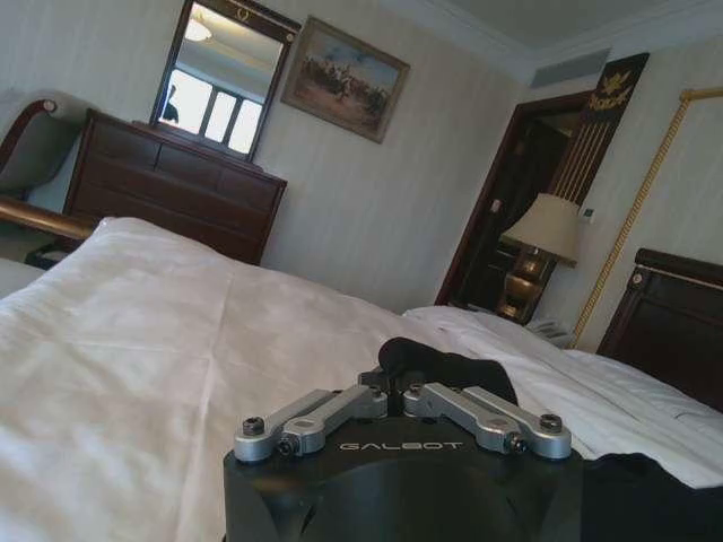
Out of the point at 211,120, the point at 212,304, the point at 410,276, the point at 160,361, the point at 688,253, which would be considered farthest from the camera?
the point at 410,276

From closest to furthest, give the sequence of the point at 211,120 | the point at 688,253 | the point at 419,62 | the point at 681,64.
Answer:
the point at 688,253 < the point at 681,64 < the point at 211,120 < the point at 419,62

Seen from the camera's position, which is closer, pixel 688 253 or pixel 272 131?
pixel 688 253

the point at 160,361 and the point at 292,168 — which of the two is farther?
the point at 292,168

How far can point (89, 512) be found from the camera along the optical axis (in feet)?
1.119

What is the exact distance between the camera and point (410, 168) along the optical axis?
350.4 cm

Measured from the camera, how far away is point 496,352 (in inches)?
50.90

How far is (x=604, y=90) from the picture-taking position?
2670mm

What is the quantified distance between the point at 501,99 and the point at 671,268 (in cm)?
215.8

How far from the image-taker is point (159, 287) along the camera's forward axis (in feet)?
2.830

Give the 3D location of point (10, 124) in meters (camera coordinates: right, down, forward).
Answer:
(-1.712, -0.739, 2.140)

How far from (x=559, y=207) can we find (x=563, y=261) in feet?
0.962

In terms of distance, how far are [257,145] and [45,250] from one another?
4.714 feet

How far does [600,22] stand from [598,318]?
6.278ft

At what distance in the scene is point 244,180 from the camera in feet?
8.960

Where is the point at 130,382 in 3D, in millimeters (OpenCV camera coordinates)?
(-282, 127, 534)

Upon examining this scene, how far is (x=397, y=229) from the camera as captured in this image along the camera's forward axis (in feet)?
11.801

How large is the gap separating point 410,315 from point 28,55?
2.811 meters

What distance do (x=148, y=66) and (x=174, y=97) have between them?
0.771ft

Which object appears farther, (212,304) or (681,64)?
(681,64)

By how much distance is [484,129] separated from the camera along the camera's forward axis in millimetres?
3586

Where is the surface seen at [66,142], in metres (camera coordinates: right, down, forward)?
(-1.787, -0.806, 2.646)

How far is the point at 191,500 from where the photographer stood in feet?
1.251
